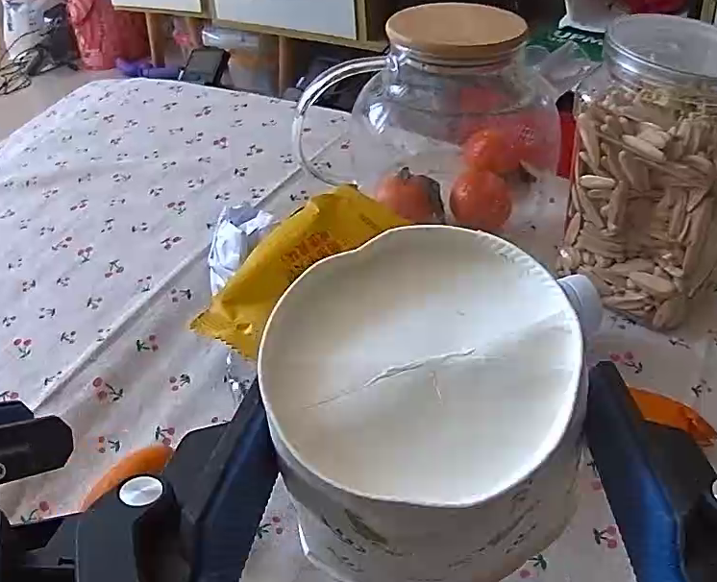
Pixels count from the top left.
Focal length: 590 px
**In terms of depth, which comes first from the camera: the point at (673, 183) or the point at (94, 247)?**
point at (673, 183)

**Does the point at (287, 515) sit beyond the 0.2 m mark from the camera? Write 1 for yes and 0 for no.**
1

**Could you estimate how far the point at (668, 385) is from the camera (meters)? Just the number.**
0.273

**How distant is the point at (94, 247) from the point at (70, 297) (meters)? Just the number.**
0.049

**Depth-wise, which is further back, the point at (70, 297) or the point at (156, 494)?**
point at (70, 297)

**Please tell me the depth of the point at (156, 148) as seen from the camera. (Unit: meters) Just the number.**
0.486

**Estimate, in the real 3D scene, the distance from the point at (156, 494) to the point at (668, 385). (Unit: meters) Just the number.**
0.270

